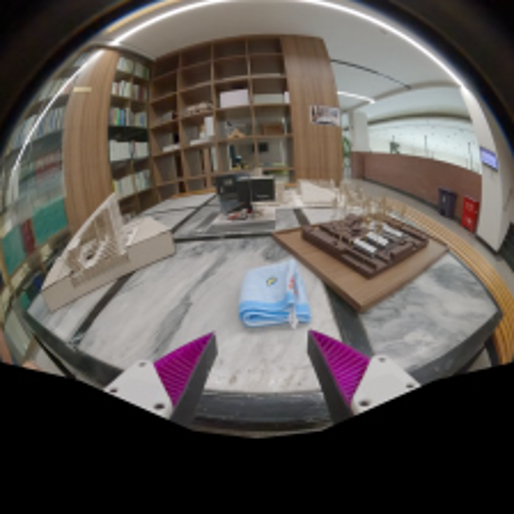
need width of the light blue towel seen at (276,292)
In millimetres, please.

Roughly 116 millimetres

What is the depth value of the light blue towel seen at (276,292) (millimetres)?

Roughly 371 millimetres

